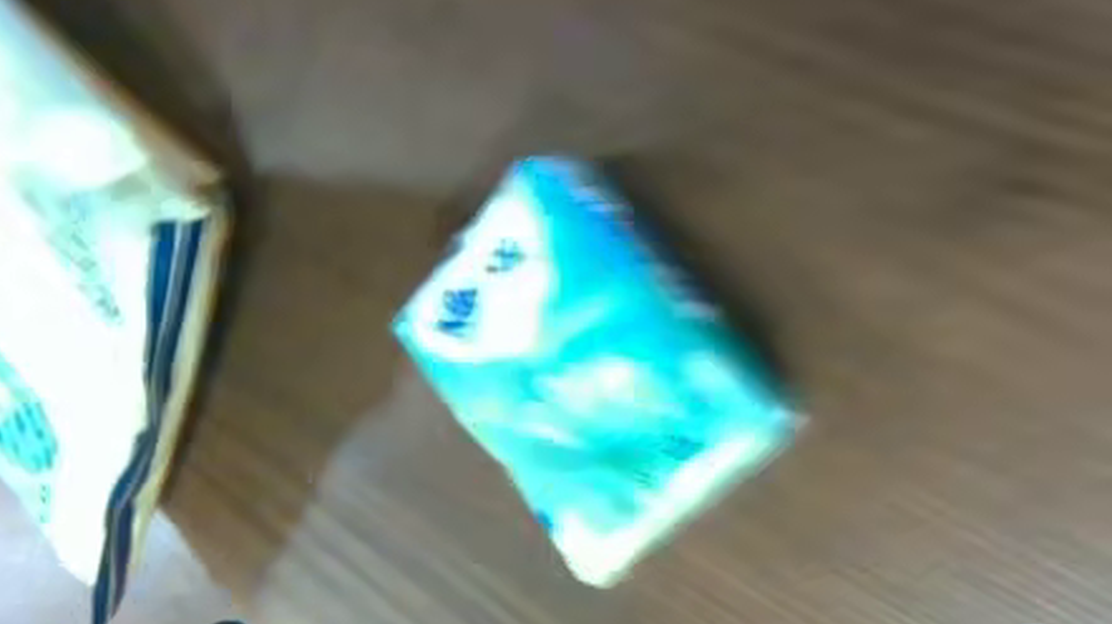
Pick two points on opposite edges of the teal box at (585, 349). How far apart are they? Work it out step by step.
Actual size ≈ 8.0 cm
Opposite edges: (476, 212), (708, 504)
Size in pixels = sqrt((708 - 476)^2 + (504 - 212)^2) = 373 px
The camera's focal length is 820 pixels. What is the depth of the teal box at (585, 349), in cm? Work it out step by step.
Distance from the camera = focal length * actual size / size in pixels = 820 * 8.0 / 373 = 17.6 cm
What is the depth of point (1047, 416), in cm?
15.6
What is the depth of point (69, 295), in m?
0.222
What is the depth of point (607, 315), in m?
0.167
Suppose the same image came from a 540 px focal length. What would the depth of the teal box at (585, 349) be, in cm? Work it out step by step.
Distance from the camera = focal length * actual size / size in pixels = 540 * 8.0 / 373 = 11.6 cm
